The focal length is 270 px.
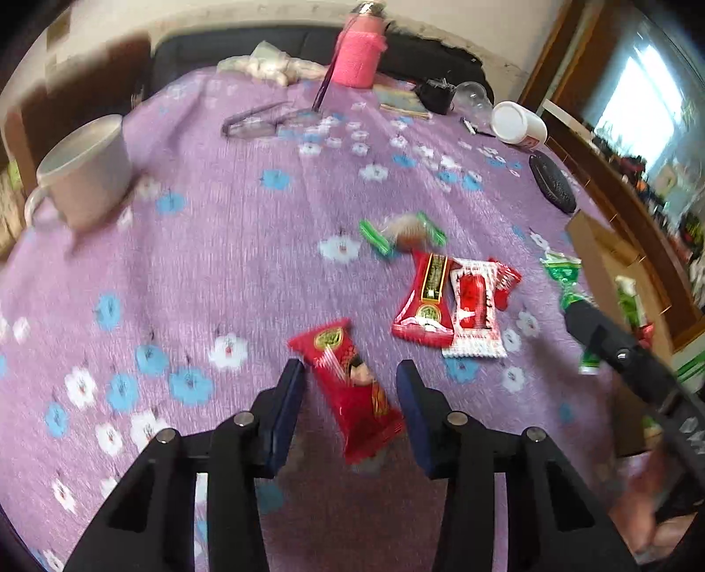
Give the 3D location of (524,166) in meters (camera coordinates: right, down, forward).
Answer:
(0.290, -0.216, 0.347)

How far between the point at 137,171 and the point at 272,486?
0.846 ft

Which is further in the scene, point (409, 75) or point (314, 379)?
point (409, 75)

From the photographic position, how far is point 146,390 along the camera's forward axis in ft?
0.330

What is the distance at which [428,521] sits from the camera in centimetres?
9.6

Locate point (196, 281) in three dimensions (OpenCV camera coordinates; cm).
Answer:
(-8.9, -0.8, 13.8)

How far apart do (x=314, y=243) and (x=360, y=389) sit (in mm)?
96

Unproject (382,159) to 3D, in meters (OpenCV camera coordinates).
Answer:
(0.030, -0.131, 0.236)

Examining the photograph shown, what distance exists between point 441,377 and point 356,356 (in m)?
0.052

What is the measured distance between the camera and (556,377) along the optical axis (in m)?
0.153

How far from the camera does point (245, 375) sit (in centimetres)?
12.0

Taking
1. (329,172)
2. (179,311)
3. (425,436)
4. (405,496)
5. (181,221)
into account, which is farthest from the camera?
(329,172)

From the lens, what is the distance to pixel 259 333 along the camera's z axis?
13.2 centimetres

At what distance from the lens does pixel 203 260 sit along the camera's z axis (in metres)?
0.147

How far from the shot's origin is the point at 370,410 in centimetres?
11.4

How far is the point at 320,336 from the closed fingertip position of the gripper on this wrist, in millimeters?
21

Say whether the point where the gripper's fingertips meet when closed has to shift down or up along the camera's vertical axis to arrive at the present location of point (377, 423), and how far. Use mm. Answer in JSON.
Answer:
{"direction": "down", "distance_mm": 23}

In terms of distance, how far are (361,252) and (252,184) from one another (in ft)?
0.341

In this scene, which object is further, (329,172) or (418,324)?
(329,172)

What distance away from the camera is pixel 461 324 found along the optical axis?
149mm

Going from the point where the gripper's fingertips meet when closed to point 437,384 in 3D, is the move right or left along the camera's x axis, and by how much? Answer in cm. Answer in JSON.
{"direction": "right", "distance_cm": 4.8}

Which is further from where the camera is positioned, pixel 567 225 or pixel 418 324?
pixel 567 225

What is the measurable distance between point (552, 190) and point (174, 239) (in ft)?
1.455

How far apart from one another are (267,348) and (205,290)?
1.98 inches

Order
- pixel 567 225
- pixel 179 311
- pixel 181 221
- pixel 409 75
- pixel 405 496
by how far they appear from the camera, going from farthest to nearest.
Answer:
pixel 409 75
pixel 567 225
pixel 181 221
pixel 179 311
pixel 405 496

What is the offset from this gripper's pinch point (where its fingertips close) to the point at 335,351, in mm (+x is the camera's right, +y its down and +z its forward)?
(-7, -9, -5)

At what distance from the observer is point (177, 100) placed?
0.253m
